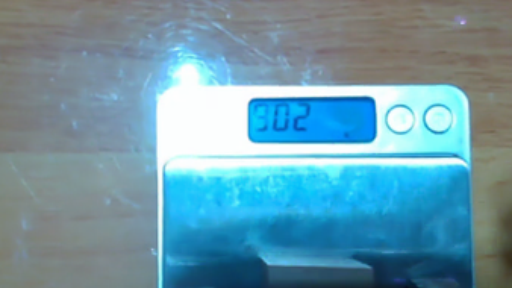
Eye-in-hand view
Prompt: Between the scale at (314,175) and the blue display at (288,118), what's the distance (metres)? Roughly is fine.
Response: 0.02m

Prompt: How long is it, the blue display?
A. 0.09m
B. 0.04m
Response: B

